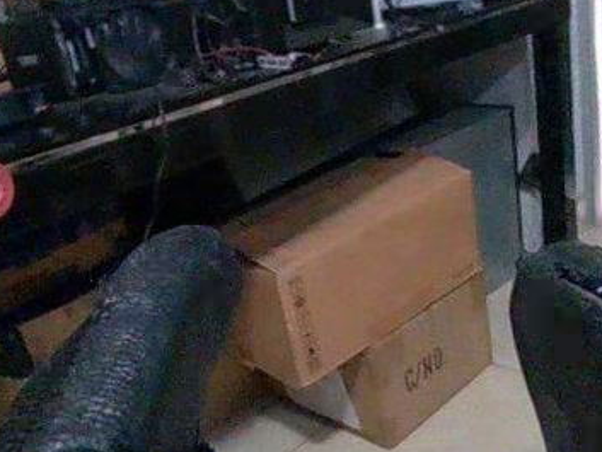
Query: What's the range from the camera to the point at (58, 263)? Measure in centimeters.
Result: Approximately 113.0 cm.
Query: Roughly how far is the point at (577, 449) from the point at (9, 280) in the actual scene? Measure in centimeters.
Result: I get 111.4 cm.
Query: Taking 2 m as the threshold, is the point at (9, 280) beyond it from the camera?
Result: Nope
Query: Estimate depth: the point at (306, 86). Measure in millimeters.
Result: Estimated at 949 mm.
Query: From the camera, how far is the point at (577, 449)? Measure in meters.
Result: 0.079 m, roughly.
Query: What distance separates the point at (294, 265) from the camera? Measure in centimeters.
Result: The camera is 105.8 cm from the point at (294, 265).
